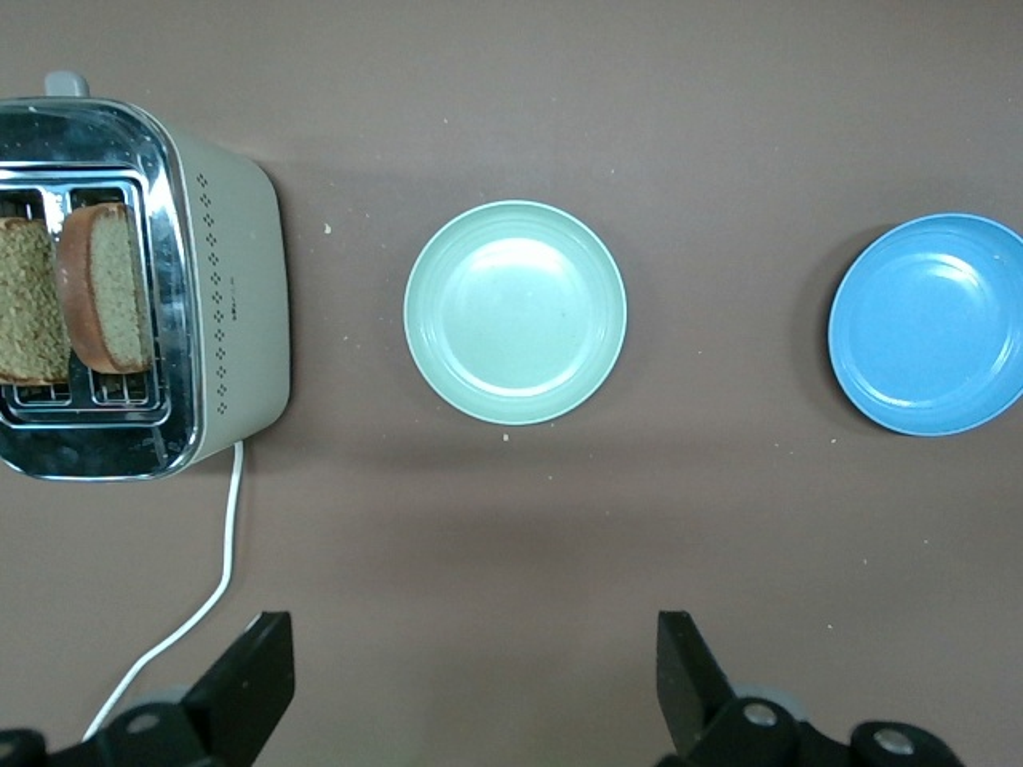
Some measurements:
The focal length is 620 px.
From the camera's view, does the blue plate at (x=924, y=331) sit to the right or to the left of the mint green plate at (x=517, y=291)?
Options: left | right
right
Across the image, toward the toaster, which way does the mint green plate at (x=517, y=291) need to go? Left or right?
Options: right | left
left
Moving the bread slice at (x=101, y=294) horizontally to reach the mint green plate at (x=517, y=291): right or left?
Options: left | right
right
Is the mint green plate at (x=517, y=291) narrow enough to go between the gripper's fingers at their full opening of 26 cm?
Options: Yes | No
Yes
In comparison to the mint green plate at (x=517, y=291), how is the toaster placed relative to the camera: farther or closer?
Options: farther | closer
closer
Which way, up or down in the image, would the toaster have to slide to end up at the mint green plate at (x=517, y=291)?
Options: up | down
down
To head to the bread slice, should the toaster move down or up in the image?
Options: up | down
down
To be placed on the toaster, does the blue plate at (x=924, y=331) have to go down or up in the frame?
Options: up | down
up
